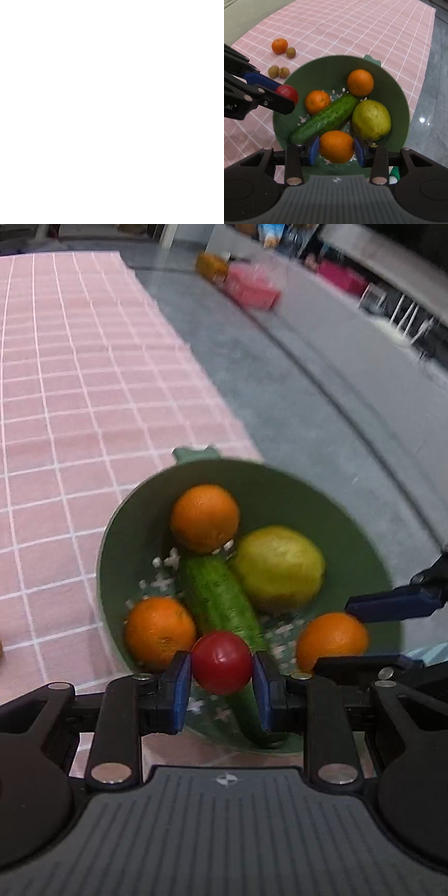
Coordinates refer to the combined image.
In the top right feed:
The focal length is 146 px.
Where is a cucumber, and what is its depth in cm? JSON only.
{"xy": [326, 118], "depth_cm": 20.8}
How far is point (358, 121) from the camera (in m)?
0.219
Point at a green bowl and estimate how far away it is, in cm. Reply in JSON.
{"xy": [401, 98], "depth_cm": 20.9}
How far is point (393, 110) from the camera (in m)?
0.221
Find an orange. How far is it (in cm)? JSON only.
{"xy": [336, 147], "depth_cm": 13.8}
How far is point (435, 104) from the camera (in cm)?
77.1
